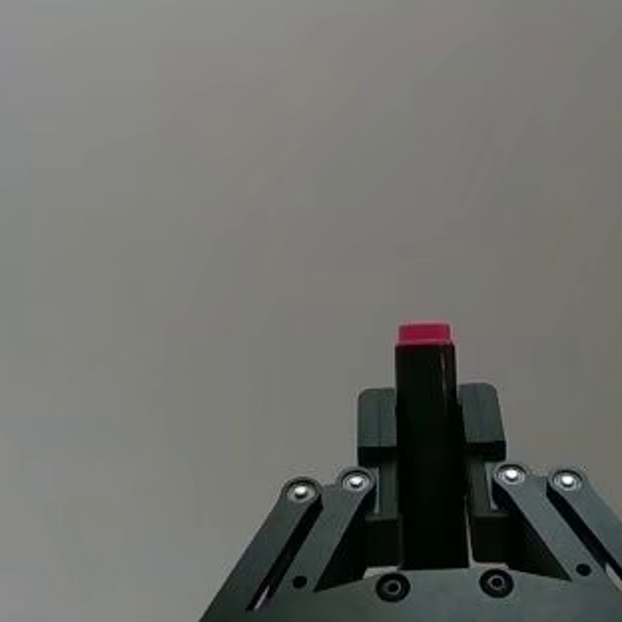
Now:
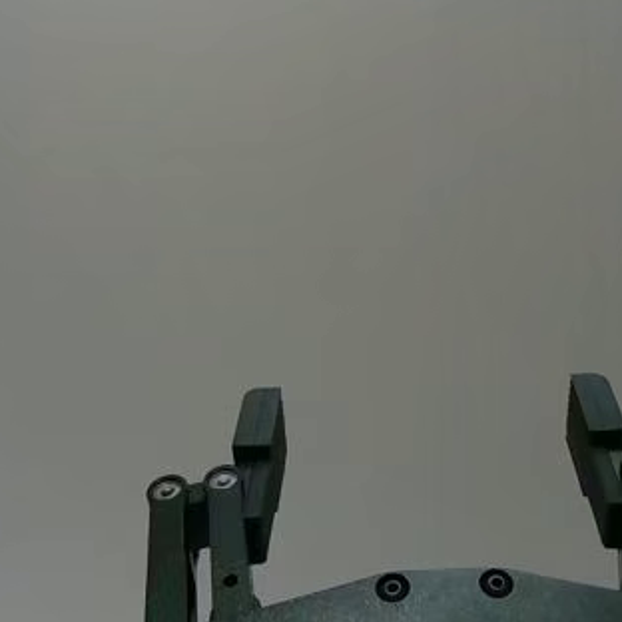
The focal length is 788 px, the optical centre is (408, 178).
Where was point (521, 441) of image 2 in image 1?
[177, 390]
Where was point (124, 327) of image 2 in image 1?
out of view
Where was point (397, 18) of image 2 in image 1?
[139, 7]
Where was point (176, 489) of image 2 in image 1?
on the gripper
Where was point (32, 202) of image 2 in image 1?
out of view
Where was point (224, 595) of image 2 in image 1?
on the gripper
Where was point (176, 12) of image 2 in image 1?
out of view
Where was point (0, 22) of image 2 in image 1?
out of view
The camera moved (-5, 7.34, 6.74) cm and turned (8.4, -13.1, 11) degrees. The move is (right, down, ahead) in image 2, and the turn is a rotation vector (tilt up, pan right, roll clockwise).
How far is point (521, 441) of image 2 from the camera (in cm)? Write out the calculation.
In image 1: (177, 390)
Lens distortion: small
With the camera's turn undone = (177, 390) rotated by (-8.4, 13.1, -11) degrees = (412, 534)
Parallax in x = 412 - 521 = -109 px
Pixels from centre = 412 - 408 = 4 px
Depth = (focal length * move right - pixels from centre * move ahead) / parallax = (788 * (-5) - 4 * 6.74) / (-109) = (-3940 - 26.96) / (-109) = -3966.96 / (-109) = 36.4 cm
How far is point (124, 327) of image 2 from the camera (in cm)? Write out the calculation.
In image 1: out of view, so can't triangulate
Estimated depth ≈ 45.9 cm
